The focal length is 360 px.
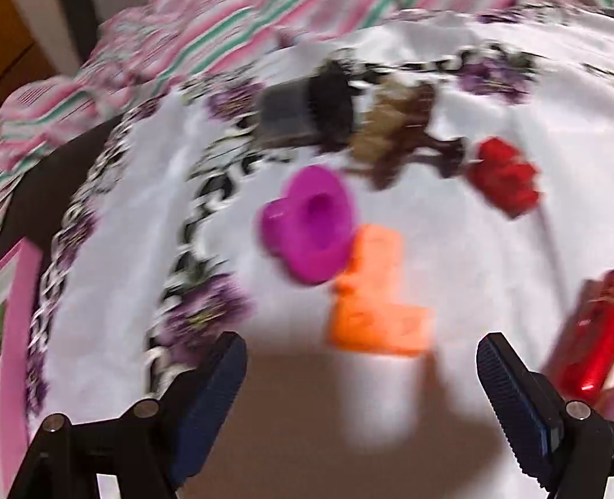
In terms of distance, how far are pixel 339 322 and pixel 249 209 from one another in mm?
108

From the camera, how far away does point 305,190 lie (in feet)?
0.549

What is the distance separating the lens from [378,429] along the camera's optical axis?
5.55 inches

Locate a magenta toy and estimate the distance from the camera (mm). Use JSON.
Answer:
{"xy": [309, 223], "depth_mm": 177}

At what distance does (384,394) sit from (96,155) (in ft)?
1.307

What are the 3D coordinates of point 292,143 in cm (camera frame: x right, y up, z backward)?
(-1.2, 7.7, -25.2)

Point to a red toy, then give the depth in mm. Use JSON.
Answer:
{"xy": [506, 176], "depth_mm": 165}

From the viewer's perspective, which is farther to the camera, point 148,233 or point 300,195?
point 148,233

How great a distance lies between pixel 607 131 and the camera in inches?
7.10

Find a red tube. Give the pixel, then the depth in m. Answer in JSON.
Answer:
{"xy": [595, 333], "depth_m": 0.114}

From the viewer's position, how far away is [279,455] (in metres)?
0.146

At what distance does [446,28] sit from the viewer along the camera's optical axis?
26.7 cm

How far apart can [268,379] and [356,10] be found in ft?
1.669

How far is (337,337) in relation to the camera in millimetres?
157

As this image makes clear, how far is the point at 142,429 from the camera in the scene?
67mm

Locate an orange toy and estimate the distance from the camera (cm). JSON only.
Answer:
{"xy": [381, 304], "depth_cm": 15.2}

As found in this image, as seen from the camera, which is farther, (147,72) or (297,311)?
(147,72)

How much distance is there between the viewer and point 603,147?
0.176 meters

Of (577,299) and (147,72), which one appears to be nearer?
(577,299)

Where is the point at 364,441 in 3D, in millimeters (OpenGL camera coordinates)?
(23, -85, -140)

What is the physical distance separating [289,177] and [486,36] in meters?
0.212
